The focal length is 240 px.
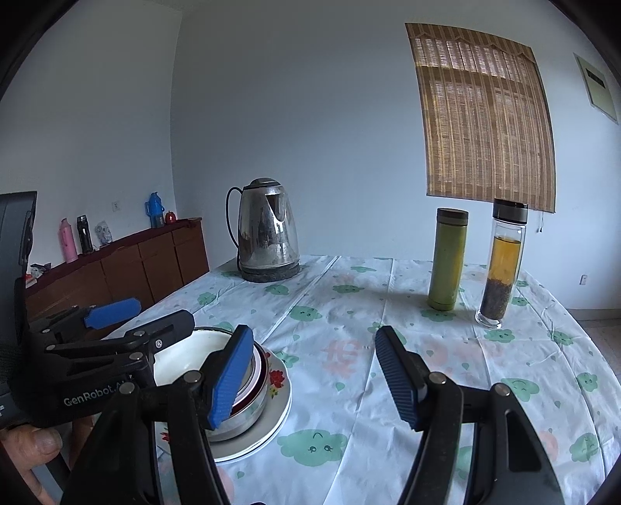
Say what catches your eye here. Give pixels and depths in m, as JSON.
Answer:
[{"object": "plate", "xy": [280, 412], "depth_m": 0.188}]

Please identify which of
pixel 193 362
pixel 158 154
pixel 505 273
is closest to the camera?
pixel 193 362

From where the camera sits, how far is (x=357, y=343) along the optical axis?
339 mm

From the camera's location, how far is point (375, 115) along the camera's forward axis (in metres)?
1.425

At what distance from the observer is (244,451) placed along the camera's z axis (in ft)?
0.479

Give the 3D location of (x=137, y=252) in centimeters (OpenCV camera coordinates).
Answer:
(-148.7, -12.8, 161.9)

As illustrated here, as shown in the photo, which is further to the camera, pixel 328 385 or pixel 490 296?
pixel 490 296

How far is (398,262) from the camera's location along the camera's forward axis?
65.5 cm

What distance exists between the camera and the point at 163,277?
6.278 feet

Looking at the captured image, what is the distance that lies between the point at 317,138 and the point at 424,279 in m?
1.503

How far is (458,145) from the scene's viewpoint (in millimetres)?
1327

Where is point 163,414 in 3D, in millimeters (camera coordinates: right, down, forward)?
(-54, 53, 61)

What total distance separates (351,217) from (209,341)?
5.415 ft

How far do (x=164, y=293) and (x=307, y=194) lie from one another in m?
1.595

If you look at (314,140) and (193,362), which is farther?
(314,140)

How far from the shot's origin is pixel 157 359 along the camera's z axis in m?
0.189

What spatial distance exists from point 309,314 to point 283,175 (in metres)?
1.652

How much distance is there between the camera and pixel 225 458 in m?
0.136
